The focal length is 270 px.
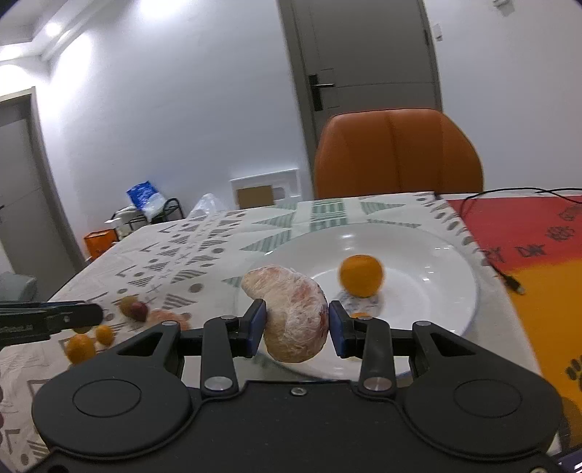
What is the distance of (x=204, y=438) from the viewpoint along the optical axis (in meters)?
0.039

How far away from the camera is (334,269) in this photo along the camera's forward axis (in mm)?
292

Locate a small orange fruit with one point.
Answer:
(358,314)

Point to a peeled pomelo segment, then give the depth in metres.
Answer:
(293, 313), 0.127 metres

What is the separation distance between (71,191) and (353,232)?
2.963 metres

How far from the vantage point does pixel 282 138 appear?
1.626m

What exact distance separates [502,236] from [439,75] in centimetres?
149.1

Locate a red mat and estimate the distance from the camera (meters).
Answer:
[527,233], 0.294 meters

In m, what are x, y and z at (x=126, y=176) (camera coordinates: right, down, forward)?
(-1.430, -0.528, 1.884)

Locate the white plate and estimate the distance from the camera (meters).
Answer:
(437,251), 0.241 meters

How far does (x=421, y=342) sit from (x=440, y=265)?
183 mm

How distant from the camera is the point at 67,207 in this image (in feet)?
6.459

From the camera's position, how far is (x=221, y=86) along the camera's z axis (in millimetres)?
1511

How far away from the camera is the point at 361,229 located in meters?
0.303

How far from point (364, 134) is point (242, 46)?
1.272 metres

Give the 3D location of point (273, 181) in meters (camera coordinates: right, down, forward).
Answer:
(-0.166, -0.379, 1.730)

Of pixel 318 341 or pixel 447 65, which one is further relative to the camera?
pixel 447 65

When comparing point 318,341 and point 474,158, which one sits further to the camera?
point 474,158

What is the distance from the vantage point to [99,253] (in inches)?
82.34

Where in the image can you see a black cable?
(507,278)

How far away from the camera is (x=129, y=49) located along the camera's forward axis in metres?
1.386

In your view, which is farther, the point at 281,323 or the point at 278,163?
the point at 278,163
